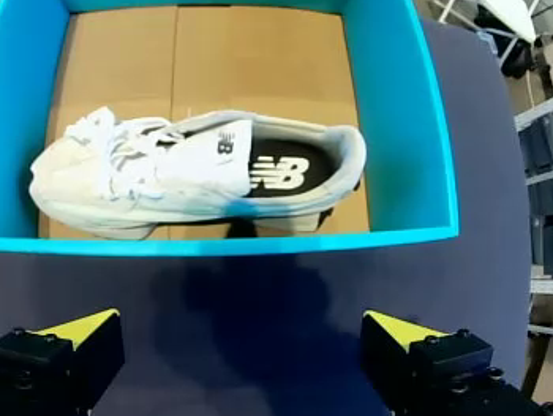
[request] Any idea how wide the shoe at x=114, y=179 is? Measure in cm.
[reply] 7.7 centimetres
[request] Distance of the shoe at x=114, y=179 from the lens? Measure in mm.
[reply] 235 millimetres
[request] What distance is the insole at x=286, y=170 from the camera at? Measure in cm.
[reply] 28.8 centimetres
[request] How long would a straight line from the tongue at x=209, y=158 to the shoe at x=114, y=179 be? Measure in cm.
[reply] 7.7 centimetres
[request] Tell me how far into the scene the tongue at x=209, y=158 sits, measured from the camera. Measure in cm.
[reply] 21.7 centimetres
